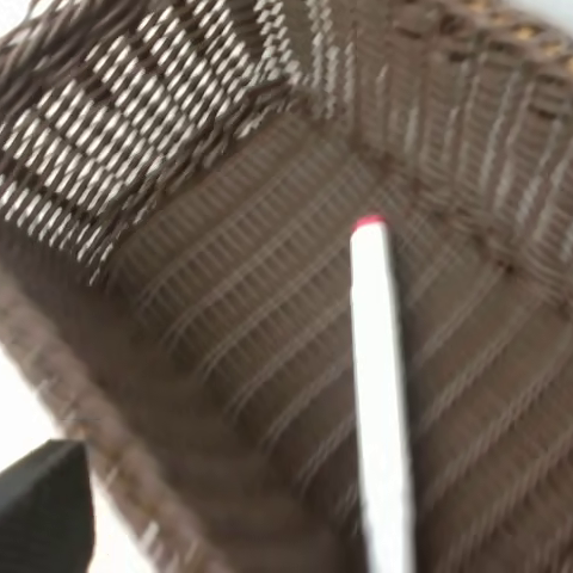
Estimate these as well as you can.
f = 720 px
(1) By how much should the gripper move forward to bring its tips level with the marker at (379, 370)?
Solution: Roughly 0.144 m.
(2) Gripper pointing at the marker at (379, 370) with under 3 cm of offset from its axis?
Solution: No.
